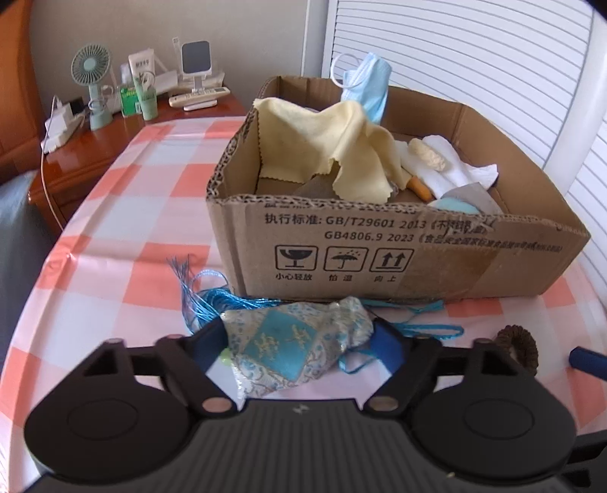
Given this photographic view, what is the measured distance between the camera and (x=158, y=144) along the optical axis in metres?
0.300

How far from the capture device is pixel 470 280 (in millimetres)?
154

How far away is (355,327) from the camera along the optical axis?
0.445ft

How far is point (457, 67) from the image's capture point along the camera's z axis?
38.3cm

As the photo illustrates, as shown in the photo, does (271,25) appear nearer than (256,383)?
No

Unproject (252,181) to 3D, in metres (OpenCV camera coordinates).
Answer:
(-0.035, -0.054, 0.202)

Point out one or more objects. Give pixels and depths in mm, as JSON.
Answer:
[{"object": "reddish wooden side table", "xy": [114, 140], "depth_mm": 433}, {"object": "blue-and-cream brocade pouch", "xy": [288, 341], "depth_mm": 131}, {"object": "pale yellow cloth", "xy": [323, 148], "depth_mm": 199}]

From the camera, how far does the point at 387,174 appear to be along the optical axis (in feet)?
0.684

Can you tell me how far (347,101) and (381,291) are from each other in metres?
0.134

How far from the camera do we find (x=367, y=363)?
14.9 cm

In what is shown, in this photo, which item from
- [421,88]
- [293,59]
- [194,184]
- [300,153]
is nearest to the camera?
[300,153]

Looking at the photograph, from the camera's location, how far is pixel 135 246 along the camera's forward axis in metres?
0.194

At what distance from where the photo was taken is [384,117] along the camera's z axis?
1.026 ft

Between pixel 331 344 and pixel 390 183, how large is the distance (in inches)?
5.25

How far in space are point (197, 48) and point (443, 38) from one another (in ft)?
1.675

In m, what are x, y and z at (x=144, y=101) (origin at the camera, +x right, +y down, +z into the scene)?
(-0.321, -0.319, 0.455)

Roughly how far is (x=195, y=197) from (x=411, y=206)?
190 mm
